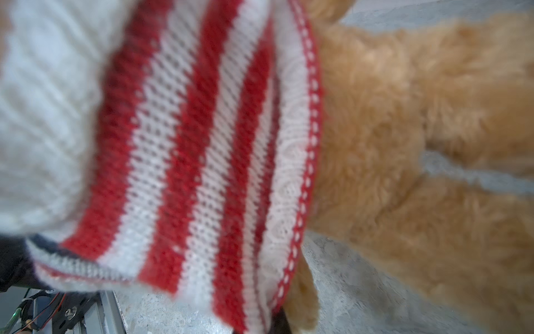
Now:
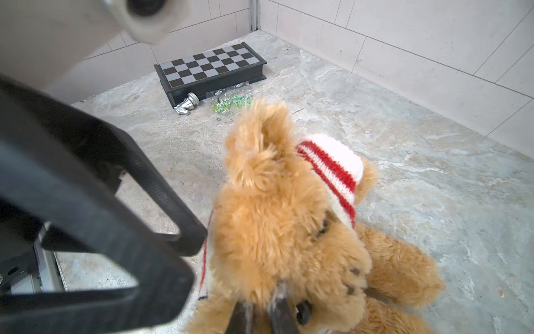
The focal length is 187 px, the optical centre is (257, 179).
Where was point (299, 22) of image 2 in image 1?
out of view
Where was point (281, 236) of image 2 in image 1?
moved
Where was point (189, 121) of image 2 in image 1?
hidden
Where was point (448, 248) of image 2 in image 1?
out of view
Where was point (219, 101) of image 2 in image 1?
hidden
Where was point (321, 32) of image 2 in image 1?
out of view
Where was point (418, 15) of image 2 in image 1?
out of view
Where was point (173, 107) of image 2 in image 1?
hidden
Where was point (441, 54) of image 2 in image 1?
out of view
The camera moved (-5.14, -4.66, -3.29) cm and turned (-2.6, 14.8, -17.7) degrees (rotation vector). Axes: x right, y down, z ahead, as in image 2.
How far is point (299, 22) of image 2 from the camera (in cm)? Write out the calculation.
Match in image 1: out of view, so can't triangulate
Depth ≈ 58.3 cm
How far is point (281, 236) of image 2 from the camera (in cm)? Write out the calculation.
Match in image 1: it moved, so can't triangulate
Depth ≈ 8.2 cm
